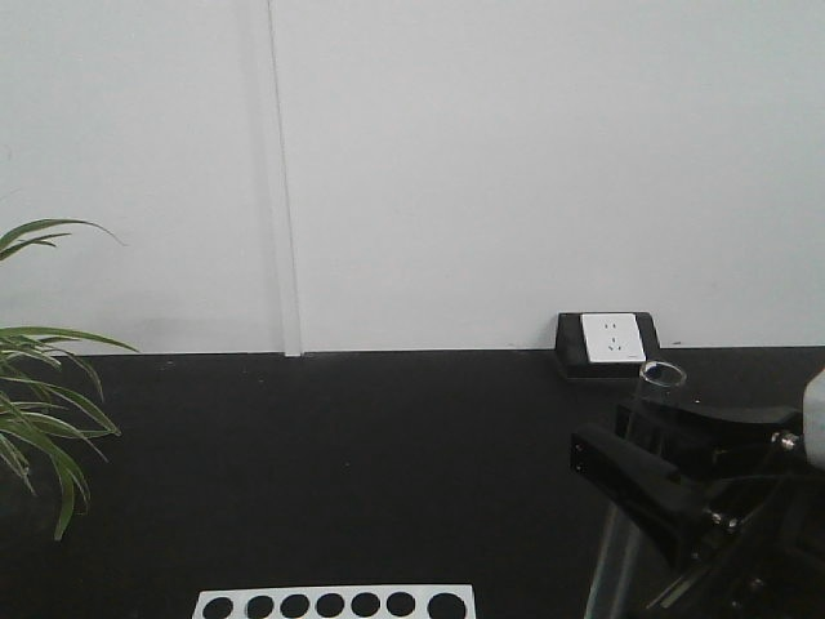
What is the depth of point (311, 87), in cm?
87.9
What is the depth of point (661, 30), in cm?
85.9
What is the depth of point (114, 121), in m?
0.899
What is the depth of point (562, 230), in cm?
96.8
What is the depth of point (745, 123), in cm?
90.6
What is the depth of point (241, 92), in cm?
88.2
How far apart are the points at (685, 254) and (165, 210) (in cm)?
80.7
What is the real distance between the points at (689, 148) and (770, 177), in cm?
13.3
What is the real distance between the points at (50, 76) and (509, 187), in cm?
65.4
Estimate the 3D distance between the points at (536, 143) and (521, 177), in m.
0.052
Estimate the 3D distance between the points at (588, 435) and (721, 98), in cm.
79.3
